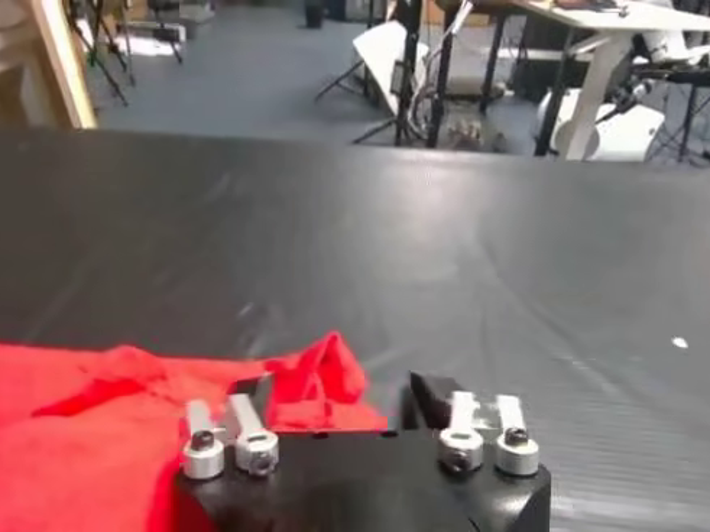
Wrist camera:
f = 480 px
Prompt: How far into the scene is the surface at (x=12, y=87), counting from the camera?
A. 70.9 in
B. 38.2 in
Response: B. 38.2 in

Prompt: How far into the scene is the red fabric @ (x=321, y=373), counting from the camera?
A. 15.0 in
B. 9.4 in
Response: B. 9.4 in

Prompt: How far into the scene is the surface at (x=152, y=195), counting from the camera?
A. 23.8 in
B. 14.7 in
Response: B. 14.7 in

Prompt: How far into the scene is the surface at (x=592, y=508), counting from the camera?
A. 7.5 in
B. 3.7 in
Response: A. 7.5 in

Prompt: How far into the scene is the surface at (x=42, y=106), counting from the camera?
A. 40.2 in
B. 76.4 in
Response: A. 40.2 in

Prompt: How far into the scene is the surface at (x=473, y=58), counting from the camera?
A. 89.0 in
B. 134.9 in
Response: B. 134.9 in

